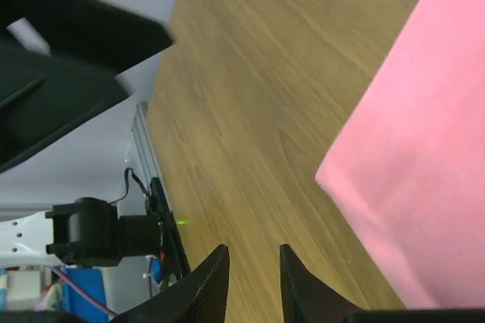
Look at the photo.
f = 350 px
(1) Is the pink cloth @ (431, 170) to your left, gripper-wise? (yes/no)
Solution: no
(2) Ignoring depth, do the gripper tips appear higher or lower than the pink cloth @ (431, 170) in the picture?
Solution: lower
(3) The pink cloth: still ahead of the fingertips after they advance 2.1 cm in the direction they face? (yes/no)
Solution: yes
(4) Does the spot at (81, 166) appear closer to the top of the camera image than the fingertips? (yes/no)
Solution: yes
